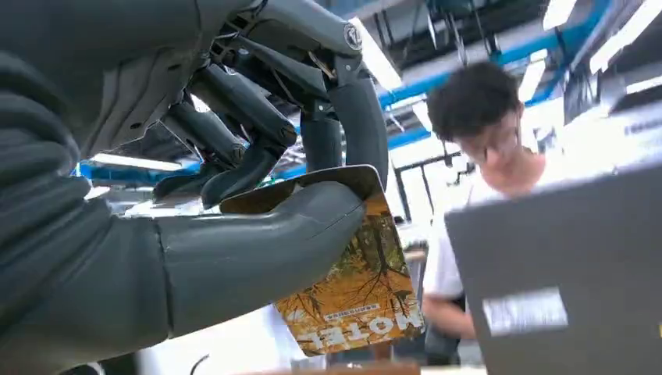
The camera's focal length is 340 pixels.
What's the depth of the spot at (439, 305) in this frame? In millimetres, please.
852mm.
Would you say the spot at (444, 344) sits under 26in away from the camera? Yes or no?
No.
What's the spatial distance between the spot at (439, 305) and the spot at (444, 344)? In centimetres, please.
9.2cm.
